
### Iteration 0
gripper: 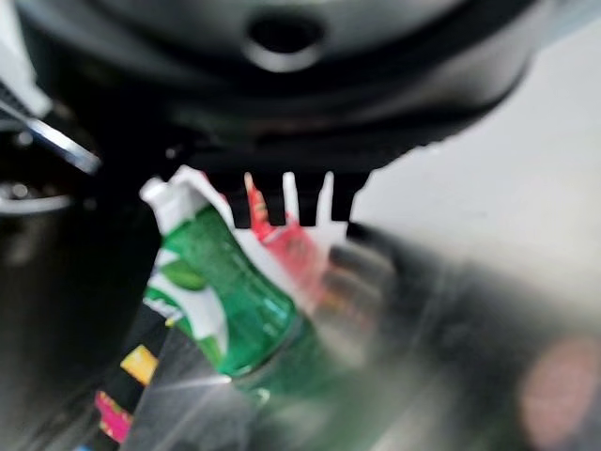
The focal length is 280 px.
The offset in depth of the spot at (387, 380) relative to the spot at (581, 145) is -1.2 inches.
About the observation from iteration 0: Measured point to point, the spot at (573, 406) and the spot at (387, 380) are 1.3 inches apart.

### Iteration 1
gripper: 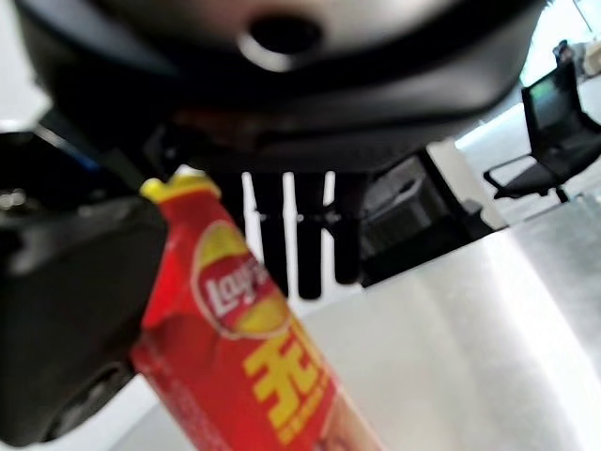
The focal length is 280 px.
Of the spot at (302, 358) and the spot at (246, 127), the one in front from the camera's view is the spot at (246, 127).
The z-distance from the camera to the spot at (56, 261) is 2.5 inches.

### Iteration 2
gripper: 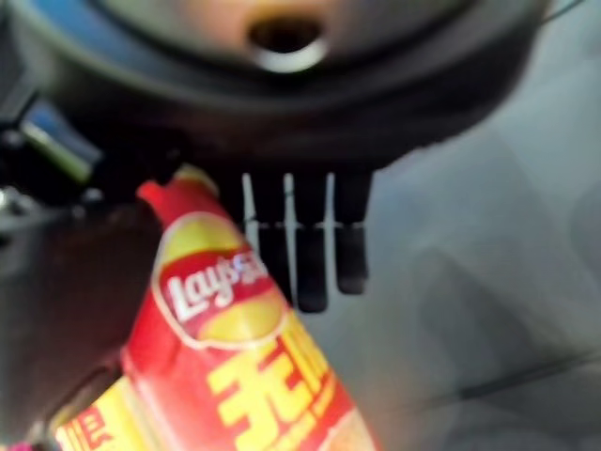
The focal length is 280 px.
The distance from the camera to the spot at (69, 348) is 3.0 inches.
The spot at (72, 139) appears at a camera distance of 2.6 inches.
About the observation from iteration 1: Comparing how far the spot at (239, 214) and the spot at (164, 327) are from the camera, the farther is the spot at (239, 214).
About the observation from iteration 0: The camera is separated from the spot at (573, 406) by 1.8 inches.
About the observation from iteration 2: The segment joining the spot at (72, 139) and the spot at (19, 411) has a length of 2.7 inches.
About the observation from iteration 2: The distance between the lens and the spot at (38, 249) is 2.4 inches.
